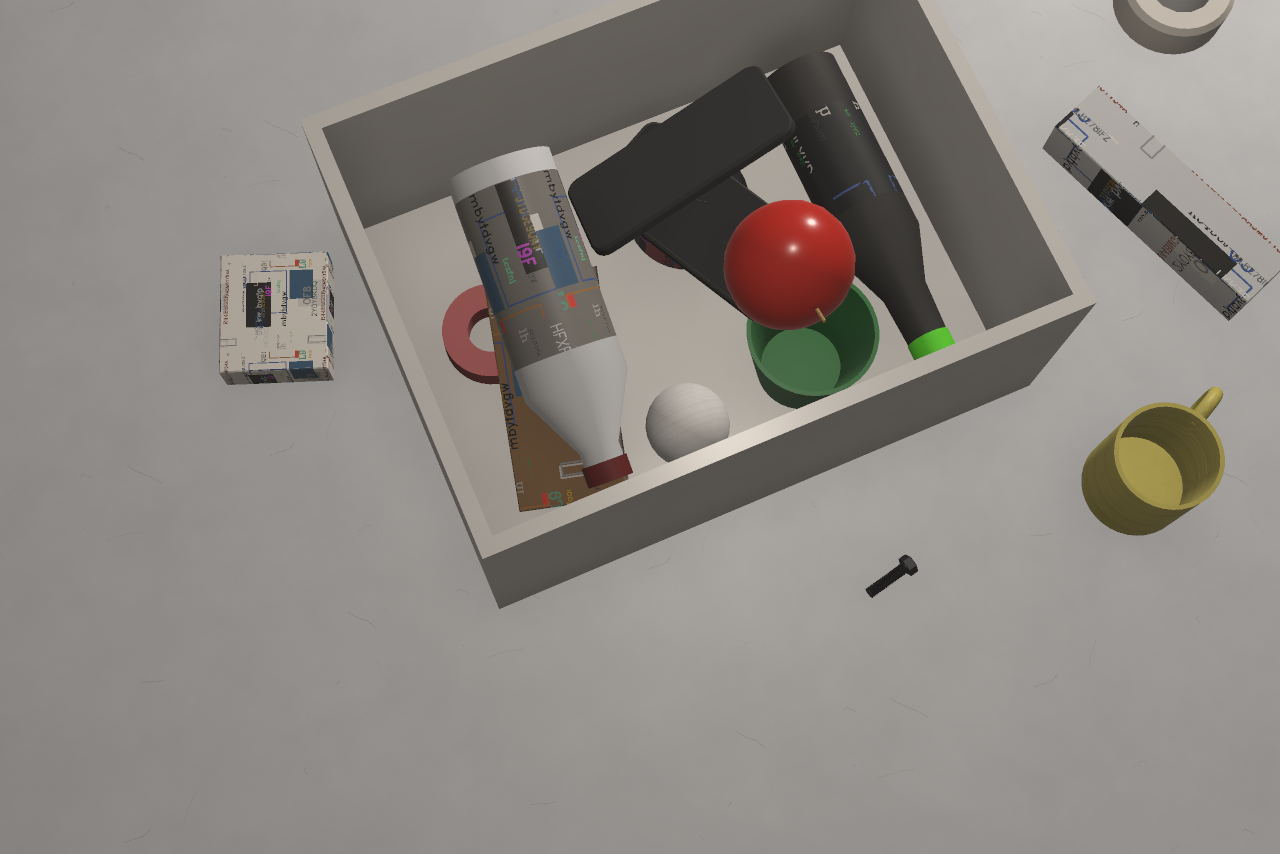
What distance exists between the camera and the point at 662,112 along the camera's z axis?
49.15 inches

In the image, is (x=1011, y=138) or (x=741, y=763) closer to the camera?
(x=741, y=763)

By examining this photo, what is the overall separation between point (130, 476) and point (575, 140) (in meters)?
0.39

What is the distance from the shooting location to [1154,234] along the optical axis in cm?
121.4

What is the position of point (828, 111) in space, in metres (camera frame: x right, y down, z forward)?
(0.130, -0.218, 1.187)

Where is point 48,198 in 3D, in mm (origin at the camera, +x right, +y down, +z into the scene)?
(-422, -163, 1225)

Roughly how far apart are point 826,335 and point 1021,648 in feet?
0.82

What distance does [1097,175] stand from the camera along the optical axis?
47.97 inches

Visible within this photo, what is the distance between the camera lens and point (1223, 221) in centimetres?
119.8

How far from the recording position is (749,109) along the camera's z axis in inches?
43.03

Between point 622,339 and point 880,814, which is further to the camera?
point 622,339

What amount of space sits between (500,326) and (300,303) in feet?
0.61

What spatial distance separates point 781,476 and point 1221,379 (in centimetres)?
33.1

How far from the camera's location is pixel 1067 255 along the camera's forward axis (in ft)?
3.44

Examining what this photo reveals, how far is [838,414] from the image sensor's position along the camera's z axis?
3.371 ft

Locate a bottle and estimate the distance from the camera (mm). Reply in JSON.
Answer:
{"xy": [547, 303], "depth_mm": 1042}

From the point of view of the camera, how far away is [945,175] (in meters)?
1.17

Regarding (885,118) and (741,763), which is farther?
(885,118)
